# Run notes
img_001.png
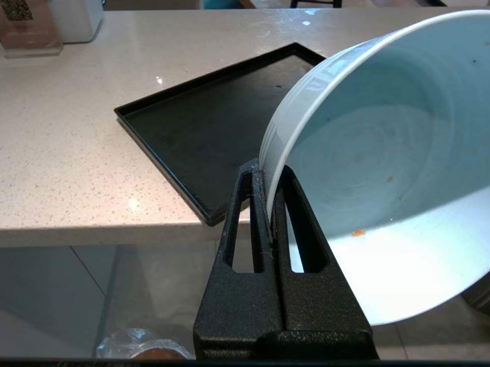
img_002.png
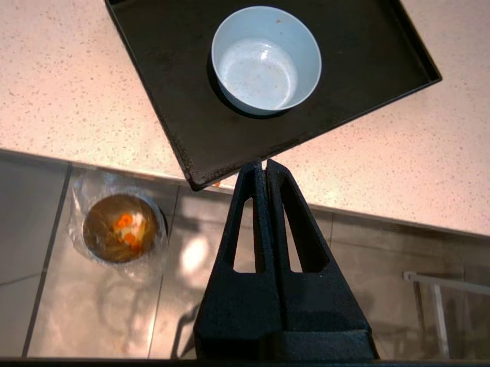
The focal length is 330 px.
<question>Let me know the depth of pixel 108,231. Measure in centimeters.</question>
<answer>87.8 centimetres.</answer>
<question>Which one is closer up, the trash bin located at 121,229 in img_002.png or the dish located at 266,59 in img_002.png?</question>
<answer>The dish.</answer>
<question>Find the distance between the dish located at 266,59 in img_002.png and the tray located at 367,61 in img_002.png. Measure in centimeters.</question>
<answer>13.6 centimetres.</answer>
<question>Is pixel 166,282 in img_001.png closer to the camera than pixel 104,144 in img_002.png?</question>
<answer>No.</answer>
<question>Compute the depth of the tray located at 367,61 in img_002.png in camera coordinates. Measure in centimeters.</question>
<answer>42.8 centimetres.</answer>
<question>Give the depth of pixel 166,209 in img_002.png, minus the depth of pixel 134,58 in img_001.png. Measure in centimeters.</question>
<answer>55.6 centimetres.</answer>
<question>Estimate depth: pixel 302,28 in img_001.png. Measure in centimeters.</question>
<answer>68.0 centimetres.</answer>
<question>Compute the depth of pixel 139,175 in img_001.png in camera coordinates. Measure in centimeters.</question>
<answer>38.6 centimetres.</answer>
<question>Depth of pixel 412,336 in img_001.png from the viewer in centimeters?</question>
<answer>105.3 centimetres.</answer>
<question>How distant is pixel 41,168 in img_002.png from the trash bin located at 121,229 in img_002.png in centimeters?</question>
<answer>24.6 centimetres.</answer>
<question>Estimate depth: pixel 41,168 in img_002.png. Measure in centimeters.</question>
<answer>80.0 centimetres.</answer>
